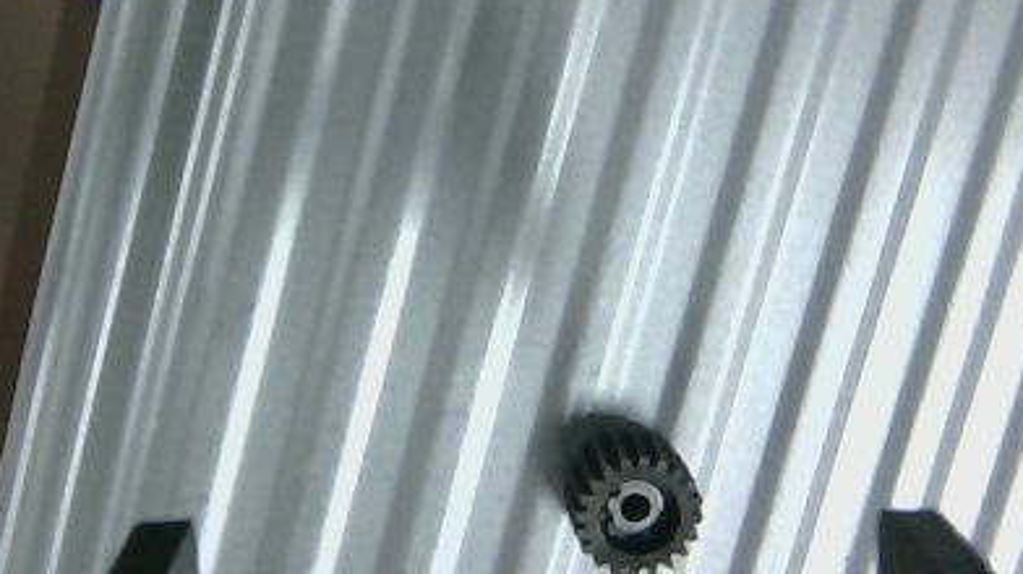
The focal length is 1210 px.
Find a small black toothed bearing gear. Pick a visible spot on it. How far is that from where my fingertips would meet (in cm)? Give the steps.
Where the fingertips would meet: at (530, 551), depth ≈ 16.0 cm
Small black toothed bearing gear: at (630, 491), depth ≈ 19.9 cm
Ahead = object depth - fingertip depth = 19.9 - 16.0 = 3.9 cm
Right of the fingertips ≈ 1.9 cm
Down from the fingertips ≈ 0.4 cm
Distance = sqrt(ahead^2 + right^2 + down^2) = sqrt(3.9^2 + 1.9^2 + 0.4^2) = 4.4 cm
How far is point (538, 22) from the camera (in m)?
0.198
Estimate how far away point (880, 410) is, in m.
0.208
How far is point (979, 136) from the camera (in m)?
0.203
